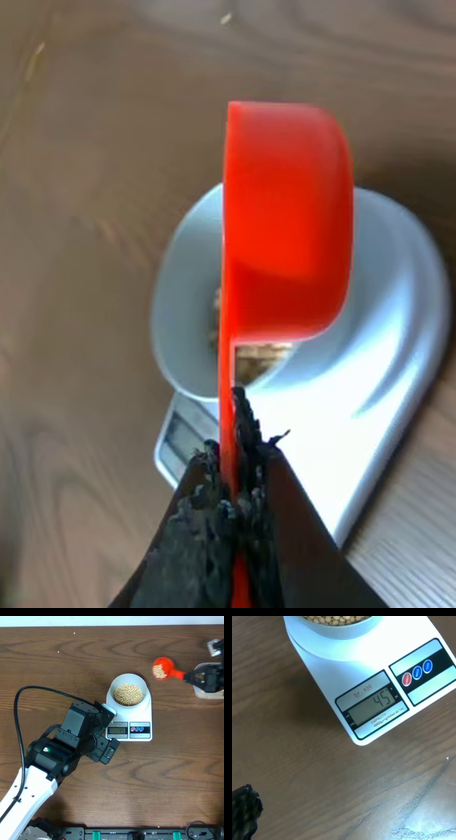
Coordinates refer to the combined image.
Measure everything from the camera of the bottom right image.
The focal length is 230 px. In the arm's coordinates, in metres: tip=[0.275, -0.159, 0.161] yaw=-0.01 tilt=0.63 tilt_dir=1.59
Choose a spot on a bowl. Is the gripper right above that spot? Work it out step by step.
Bowl: at (330, 632)
Spot straight below the gripper: (368, 778)
Gap right in the image ≈ -0.038 m
Gap up in the image ≈ 0.143 m
Image right, in the arm's axes = (cos(yaw), sin(yaw)) = (cos(-0.01), sin(-0.01)) = (1.000, -0.010)
Image up, in the arm's axes = (-sin(yaw), cos(yaw)) = (0.010, 1.000)
Move = gap right × image right + gap up × image up = -0.038 × (1.000, -0.010) + 0.143 × (0.010, 1.000) = (-0.037, 0.143) m
New position = tip + move = (0.275, -0.159) + (-0.037, 0.143) = (0.238, -0.016) m
Length of the move = √((-0.037)² + 0.143²) = 0.148 m
Lined up (within 0.02 m)? 0.148 ≥ 0.02, so no
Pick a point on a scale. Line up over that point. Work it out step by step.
Scale: at (427, 688)
Spot straight below the gripper: (368, 778)
Gap right in the image ≈ 0.067 m
Gap up in the image ≈ 0.101 m
Image right, in the arm's axes = (cos(yaw), sin(yaw)) = (cos(-0.01), sin(-0.01)) = (1.000, -0.010)
Image up, in the arm's axes = (-sin(yaw), cos(yaw)) = (0.010, 1.000)
Move = gap right × image right + gap up × image up = 0.067 × (1.000, -0.010) + 0.101 × (0.010, 1.000) = (0.068, 0.100) m
New position = tip + move = (0.275, -0.159) + (0.068, 0.100) = (0.343, -0.059) m
Length of the move = √(0.068² + 0.100²) = 0.121 m
Lined up already (within 0.02 m)? 0.121 ≥ 0.02, so no
